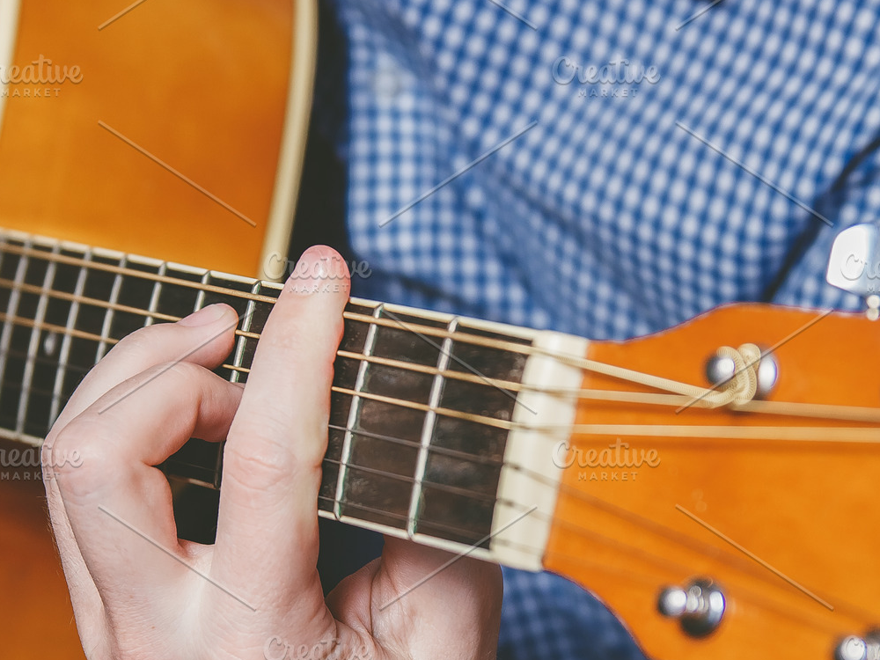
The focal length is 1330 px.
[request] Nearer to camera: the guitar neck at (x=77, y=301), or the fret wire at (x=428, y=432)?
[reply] fret wire
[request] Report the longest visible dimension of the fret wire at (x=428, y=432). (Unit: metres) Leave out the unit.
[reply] 0.045
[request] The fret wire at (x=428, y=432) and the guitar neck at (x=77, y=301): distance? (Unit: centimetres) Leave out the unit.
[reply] 11.4
